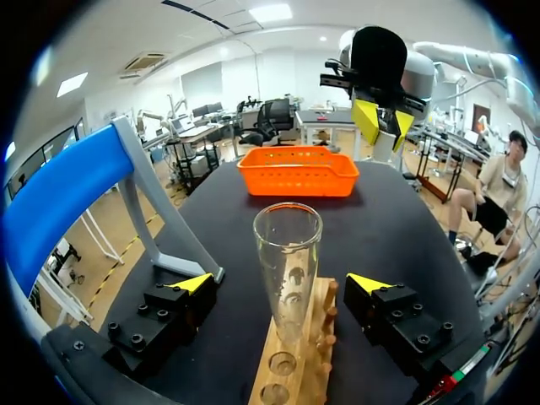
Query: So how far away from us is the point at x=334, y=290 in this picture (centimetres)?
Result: 17.0 centimetres
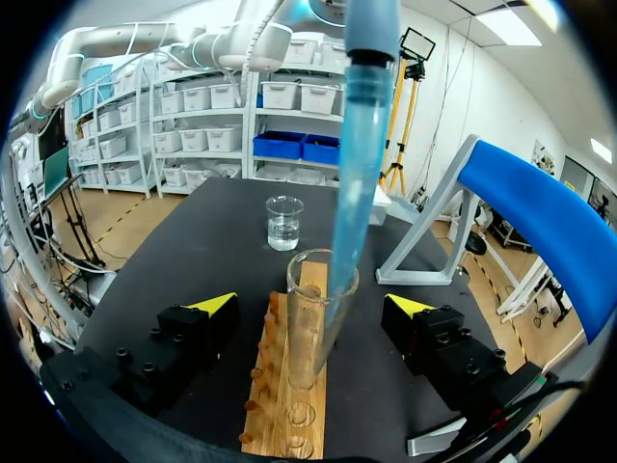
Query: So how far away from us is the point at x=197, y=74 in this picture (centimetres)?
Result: 127.6 centimetres
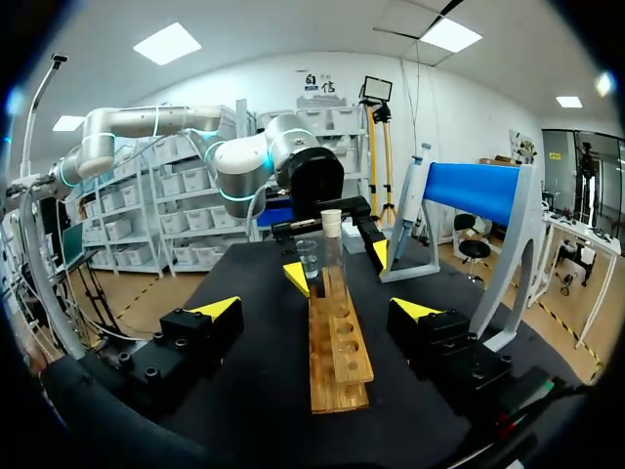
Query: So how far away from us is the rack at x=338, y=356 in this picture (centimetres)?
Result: 18.1 centimetres
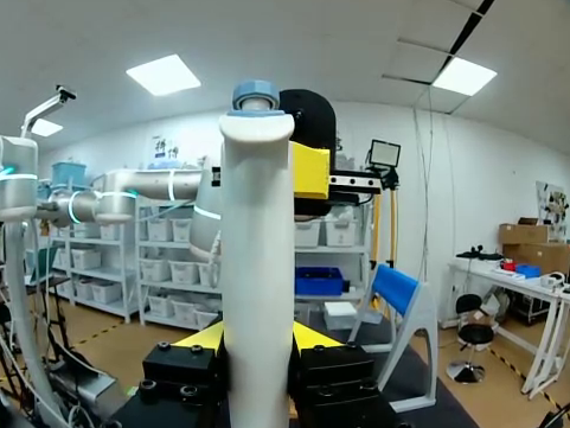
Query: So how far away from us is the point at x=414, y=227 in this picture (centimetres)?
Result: 259.9 centimetres
